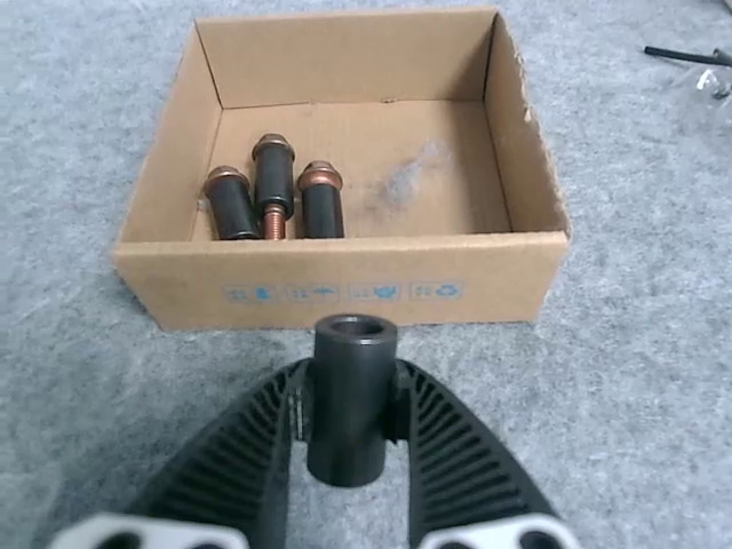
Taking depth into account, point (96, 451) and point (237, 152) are 16 cm apart.
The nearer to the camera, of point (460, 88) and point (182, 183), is point (182, 183).
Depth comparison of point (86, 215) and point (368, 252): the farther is point (86, 215).
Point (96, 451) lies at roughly 18 cm from the camera.
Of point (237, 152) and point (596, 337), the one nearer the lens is point (596, 337).
